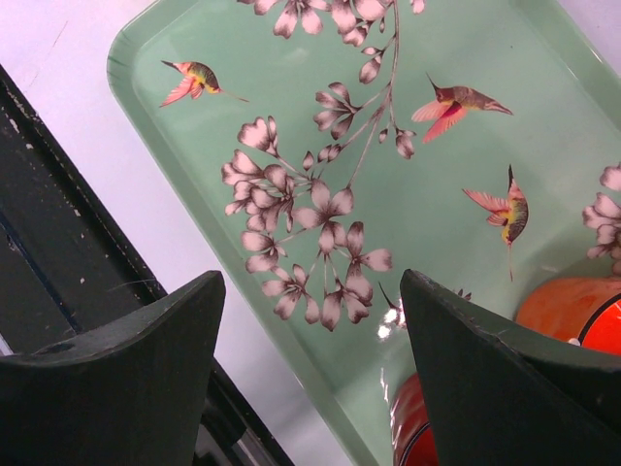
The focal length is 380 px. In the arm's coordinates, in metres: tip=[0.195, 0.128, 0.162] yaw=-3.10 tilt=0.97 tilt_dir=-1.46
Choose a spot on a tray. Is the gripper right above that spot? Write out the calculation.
Tray: at (520, 52)
Going straight down, the gripper lands at: (333, 271)
Error right in the image: about 0.142 m
Error up in the image: about 0.162 m
Image right, in the arm's axes = (cos(yaw), sin(yaw)) = (cos(-3.10), sin(-3.10)) = (-0.999, -0.042)
Image up, in the arm's axes = (-sin(yaw), cos(yaw)) = (0.042, -0.999)
Move = error right * image right + error up * image up = 0.142 * (-0.999, -0.042) + 0.162 * (0.042, -0.999) = (-0.135, -0.168) m
Goal = tip + move = (0.195, 0.128) + (-0.135, -0.168) = (0.060, -0.040) m
Distance to move = sqrt((-0.135)^2 + (-0.168)^2) = 0.216 m
Lined up (within 0.02 m)? 0.216 >= 0.02, so no
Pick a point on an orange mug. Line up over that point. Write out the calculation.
Orange mug: at (566, 310)
Going straight down, the gripper lands at: (333, 271)
Error right in the image: about 0.137 m
Error up in the image: about -0.022 m
Image right, in the arm's axes = (cos(yaw), sin(yaw)) = (cos(-3.10), sin(-3.10)) = (-0.999, -0.042)
Image up, in the arm's axes = (-sin(yaw), cos(yaw)) = (0.042, -0.999)
Move = error right * image right + error up * image up = 0.137 * (-0.999, -0.042) + (-0.022) * (0.042, -0.999) = (-0.138, 0.016) m
Goal = tip + move = (0.195, 0.128) + (-0.138, 0.016) = (0.057, 0.144) m
Distance to move = sqrt((-0.138)^2 + 0.016^2) = 0.139 m
Already lined up (within 0.02 m)? 0.139 >= 0.02, so no
